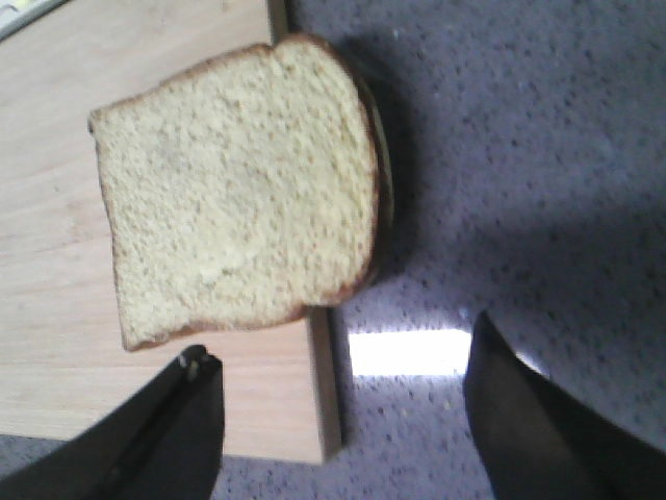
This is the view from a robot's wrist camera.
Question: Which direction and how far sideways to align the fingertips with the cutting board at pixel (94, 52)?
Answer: Laterally, the cutting board lies away from the gripper tips by 131 mm to the left.

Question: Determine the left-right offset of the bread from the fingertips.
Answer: The lateral offset of the bread from the gripper fingertips is 39 mm to the left.

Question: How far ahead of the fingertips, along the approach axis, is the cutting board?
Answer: The cutting board lies ahead of the gripper tips, along the gripper axis, by 197 mm.

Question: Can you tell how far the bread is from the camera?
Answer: The z-distance from the camera to the bread is 210 mm.

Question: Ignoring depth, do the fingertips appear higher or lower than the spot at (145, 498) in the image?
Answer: The fingertips are higher in the image.

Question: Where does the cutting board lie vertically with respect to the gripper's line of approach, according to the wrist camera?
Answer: The TCP, moving up or down in the tool frame to center on the cutting board, needs to go 67 mm up.

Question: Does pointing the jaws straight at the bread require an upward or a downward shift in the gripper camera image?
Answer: In the camera picture, the vertical way to aim at the bread is up.

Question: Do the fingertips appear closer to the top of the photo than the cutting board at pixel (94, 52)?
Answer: No.

